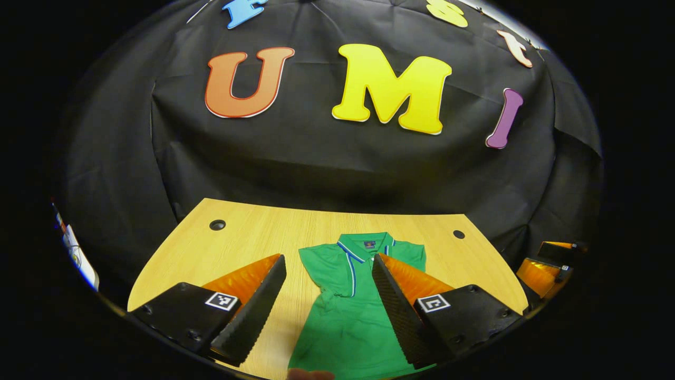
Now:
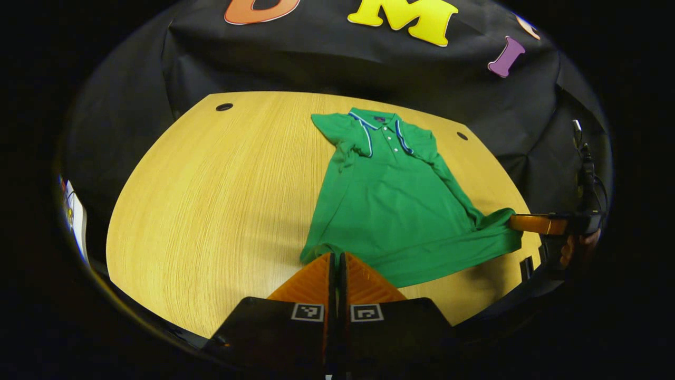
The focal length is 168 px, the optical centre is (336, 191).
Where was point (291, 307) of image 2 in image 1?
on the gripper
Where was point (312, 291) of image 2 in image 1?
on the gripper
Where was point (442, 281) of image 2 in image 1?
out of view
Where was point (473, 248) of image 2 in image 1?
out of view
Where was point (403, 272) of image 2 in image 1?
out of view
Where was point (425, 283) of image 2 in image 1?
out of view
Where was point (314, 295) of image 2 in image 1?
on the gripper
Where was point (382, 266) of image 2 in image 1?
out of view
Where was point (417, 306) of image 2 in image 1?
on the gripper
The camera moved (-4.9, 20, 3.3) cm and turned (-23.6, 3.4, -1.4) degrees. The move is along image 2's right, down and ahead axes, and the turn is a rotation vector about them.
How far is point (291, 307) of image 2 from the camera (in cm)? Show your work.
Match in image 1: it moves with the camera, so can't triangulate
Depth: about 5.7 cm
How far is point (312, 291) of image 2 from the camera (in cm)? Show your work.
Match in image 1: it moves with the camera, so can't triangulate
Depth: about 7.9 cm
